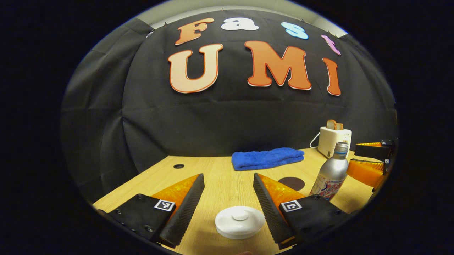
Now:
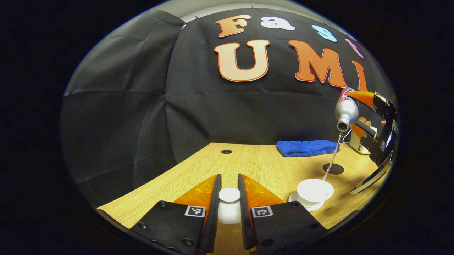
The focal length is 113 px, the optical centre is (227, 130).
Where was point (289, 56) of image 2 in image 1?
[244, 59]
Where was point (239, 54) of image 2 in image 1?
[190, 62]
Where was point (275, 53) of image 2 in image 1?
[228, 58]
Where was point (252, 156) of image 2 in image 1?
[202, 170]
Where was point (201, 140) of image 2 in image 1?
[159, 154]
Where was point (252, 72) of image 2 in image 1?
[200, 81]
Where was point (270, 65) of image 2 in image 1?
[220, 72]
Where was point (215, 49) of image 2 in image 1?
[169, 58]
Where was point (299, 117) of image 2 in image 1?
[254, 126]
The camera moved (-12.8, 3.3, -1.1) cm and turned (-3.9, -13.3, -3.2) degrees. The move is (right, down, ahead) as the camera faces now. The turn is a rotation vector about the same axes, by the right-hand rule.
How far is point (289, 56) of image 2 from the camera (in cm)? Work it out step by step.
In image 1: (244, 59)
Lens distortion: too large to triangulate
Estimated depth ≈ 42.1 cm
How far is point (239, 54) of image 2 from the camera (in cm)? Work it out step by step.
In image 1: (190, 62)
Lens distortion: too large to triangulate
Estimated depth ≈ 50.3 cm
